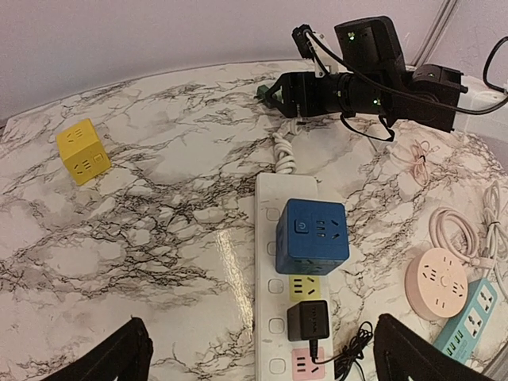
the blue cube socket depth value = 23.3 cm
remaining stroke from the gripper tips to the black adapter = 8.6 cm
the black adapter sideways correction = right 4.0 cm
